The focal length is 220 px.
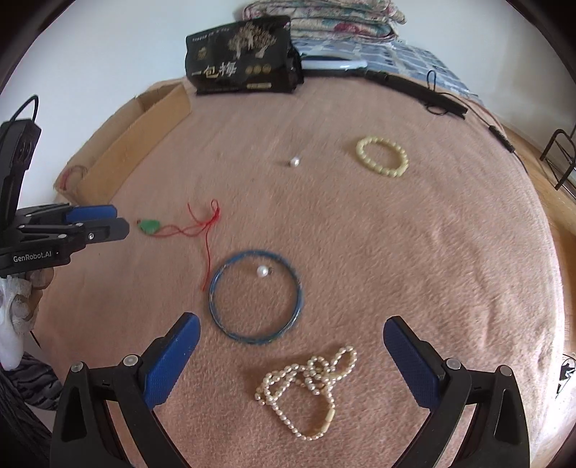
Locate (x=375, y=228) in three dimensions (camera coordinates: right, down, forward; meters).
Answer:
(0.070, -0.017, 0.171)

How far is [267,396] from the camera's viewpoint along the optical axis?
119 mm

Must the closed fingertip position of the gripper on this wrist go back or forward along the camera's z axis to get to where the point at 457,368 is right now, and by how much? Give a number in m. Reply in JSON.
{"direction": "back", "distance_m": 0.073}

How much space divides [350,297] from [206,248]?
121 mm

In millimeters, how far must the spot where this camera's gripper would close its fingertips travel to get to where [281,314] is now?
22

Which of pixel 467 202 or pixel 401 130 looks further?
pixel 401 130

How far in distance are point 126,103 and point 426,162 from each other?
54.8 centimetres

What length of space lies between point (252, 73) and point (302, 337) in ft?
1.318

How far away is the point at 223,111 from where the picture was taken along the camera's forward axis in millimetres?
298

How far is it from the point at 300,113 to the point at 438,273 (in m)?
0.262

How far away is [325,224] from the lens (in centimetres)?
17.7

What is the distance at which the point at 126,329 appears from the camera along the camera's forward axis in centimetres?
15.0

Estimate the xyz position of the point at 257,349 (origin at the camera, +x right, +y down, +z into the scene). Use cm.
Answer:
(-2.2, 6.8, 13.9)

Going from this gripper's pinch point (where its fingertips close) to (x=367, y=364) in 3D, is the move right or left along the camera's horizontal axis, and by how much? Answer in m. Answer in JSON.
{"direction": "right", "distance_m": 0.050}

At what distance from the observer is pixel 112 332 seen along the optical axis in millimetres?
149

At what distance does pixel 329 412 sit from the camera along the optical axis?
11.2 centimetres

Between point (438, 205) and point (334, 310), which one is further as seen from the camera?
point (438, 205)

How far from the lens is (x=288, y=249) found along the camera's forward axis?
0.559 ft

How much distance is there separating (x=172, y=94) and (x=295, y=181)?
0.270 m

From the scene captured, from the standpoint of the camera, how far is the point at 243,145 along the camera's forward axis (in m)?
0.239

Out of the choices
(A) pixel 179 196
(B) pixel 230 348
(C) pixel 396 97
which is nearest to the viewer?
(B) pixel 230 348

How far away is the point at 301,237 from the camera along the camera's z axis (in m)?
0.174

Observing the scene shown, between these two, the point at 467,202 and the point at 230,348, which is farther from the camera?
the point at 467,202

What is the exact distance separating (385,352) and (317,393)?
53 mm

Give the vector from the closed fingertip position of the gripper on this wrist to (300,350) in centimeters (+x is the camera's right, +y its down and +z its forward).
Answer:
(0.6, 3.0, 0.8)

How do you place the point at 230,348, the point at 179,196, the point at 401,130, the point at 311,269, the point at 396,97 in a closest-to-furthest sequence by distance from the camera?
the point at 230,348 < the point at 311,269 < the point at 179,196 < the point at 401,130 < the point at 396,97

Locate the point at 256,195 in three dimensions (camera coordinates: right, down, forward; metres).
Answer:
(-0.031, -0.050, 0.199)
